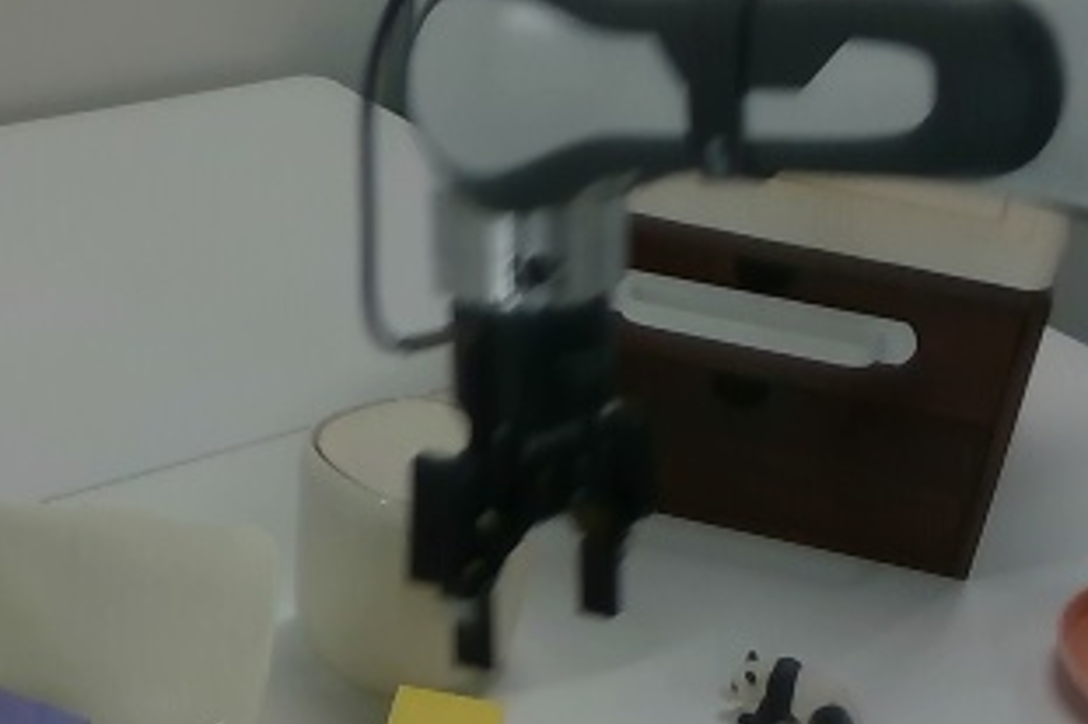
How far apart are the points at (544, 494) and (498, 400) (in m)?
0.051
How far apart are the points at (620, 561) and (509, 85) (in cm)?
31.5
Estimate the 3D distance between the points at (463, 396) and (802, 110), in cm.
27.9
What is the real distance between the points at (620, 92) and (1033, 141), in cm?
14.5
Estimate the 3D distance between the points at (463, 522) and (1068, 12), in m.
0.358
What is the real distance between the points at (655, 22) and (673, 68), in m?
0.017
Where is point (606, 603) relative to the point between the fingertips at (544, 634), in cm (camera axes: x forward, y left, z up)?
2.4, -3.3, 1.5
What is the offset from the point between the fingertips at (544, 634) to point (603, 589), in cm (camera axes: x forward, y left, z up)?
2.3, -3.1, 2.2
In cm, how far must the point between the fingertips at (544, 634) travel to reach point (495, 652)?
4.8
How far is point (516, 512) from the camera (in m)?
0.958
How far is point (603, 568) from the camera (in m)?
1.033
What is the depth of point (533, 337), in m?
0.932
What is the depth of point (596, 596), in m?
1.041
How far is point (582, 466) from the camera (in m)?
0.981
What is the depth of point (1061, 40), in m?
0.668
